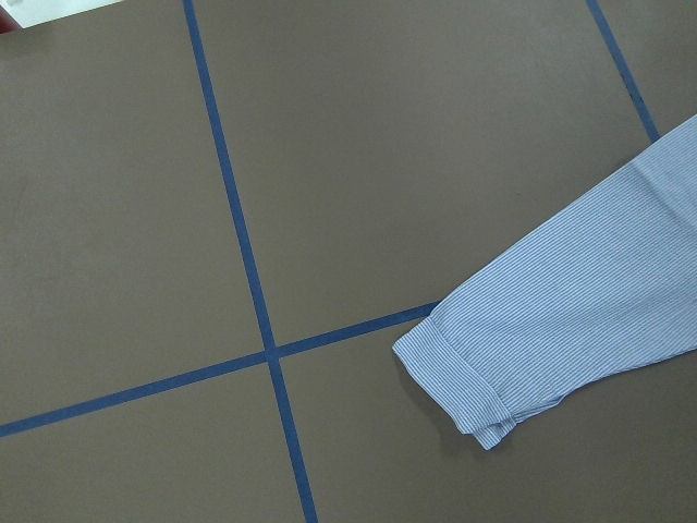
Q1. Looking at this photo, what's the depth of pixel (626, 90) (inches)?
A1. 19.4 inches

Q2. Depth estimate for pixel (78, 190), please. In inches, please.
A2. 19.0 inches

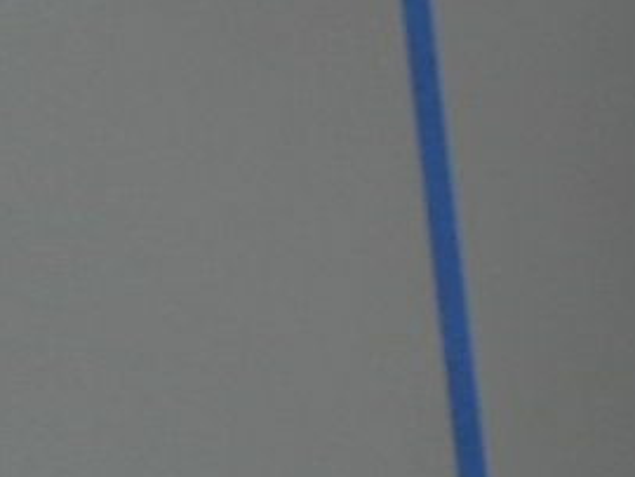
Q3. Looking at this photo, what's the depth of pixel (455, 102) (inches)?
A3. 14.4 inches

Q4. Depth estimate for pixel (469, 247), please. In inches, please.
A4. 14.4 inches

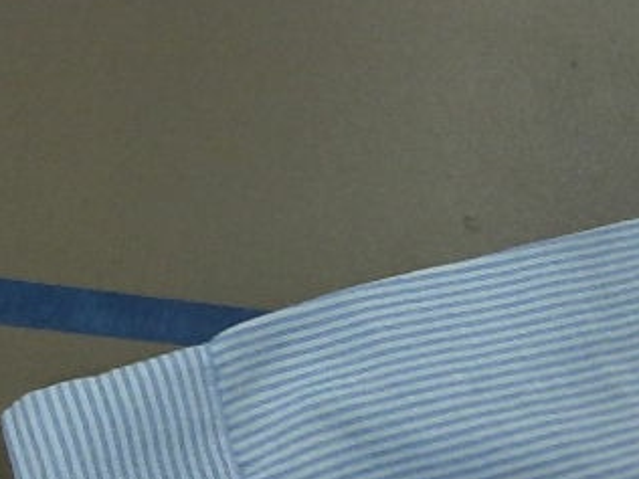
Q5. Looking at this photo, what's the depth of pixel (478, 475) (inches)?
A5. 7.8 inches

Q6. Depth estimate for pixel (447, 401), please. In inches, please.
A6. 8.0 inches

